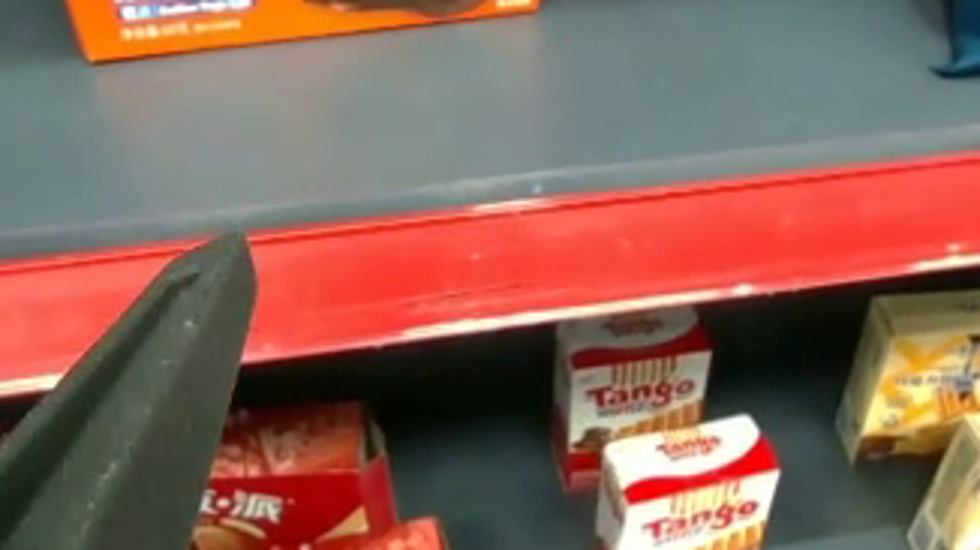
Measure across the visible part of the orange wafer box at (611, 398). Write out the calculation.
Actual size ≈ 10.2 cm
Endpoints: (554, 398), (701, 398)
Size in the image = 701 − 554 = 147 px
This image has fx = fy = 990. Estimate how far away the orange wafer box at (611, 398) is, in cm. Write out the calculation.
Depth = focal length × actual size / size in the image = 990 × 10.2 / 147 = 68.7 cm
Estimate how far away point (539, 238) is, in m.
0.32
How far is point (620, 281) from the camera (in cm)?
32.6
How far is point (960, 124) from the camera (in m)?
0.34
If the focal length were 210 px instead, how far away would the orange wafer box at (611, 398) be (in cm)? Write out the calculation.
Depth = focal length × actual size / size in the image = 210 × 10.2 / 147 = 14.6 cm
